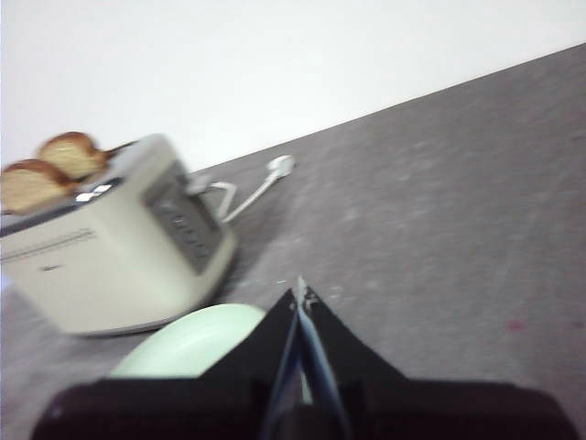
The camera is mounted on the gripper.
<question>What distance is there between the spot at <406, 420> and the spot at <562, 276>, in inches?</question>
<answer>Roughly 12.1 in.</answer>
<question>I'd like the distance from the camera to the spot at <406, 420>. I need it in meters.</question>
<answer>Roughly 0.053 m.</answer>
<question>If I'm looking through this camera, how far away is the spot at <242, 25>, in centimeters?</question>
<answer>Roughly 71.1 cm.</answer>
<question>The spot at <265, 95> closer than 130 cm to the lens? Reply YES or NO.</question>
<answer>YES.</answer>
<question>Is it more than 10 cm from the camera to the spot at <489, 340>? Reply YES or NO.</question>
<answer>YES.</answer>
